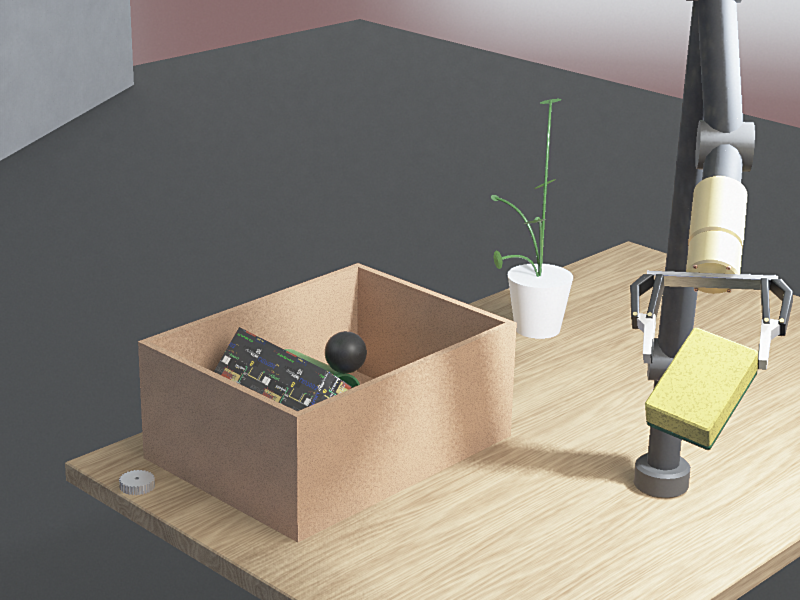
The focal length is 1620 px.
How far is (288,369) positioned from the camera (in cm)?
208.6

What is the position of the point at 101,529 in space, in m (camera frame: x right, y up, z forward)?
(-0.677, -0.520, 3.680)

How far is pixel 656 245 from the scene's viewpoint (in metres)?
5.432

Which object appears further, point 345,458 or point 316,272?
point 316,272

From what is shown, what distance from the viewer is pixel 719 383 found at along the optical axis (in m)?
1.585

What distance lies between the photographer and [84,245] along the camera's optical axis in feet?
17.497

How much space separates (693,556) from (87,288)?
332.9cm

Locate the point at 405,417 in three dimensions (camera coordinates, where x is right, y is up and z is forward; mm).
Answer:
(7, -149, 2053)

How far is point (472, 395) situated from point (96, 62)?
4.979 metres

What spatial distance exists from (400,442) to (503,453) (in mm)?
191

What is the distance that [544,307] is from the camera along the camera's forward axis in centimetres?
251.2

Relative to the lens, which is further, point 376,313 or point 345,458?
point 376,313

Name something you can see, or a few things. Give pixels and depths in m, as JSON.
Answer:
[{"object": "gear", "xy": [137, 482], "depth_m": 2.071}, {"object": "sponge", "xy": [701, 388], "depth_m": 1.585}]

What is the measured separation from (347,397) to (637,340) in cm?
73.0

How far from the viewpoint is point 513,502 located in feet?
6.781

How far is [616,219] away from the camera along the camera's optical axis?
18.578ft

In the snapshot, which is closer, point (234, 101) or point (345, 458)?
point (345, 458)

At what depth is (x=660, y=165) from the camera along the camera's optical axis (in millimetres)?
6238
